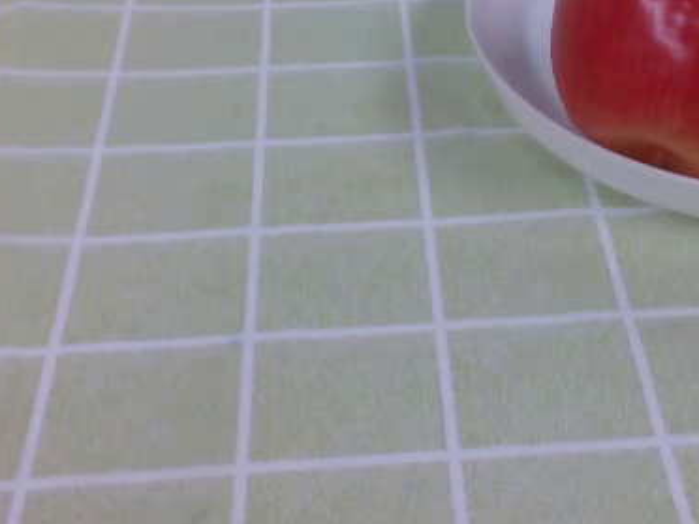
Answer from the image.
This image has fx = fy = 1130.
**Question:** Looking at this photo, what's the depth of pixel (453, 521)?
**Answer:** ~0.247 meters

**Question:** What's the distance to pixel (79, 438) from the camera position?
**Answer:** ~0.271 meters

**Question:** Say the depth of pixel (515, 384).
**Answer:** ~0.273 meters

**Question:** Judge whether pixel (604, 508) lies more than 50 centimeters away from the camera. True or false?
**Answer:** false

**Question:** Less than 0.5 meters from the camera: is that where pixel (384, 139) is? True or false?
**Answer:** true

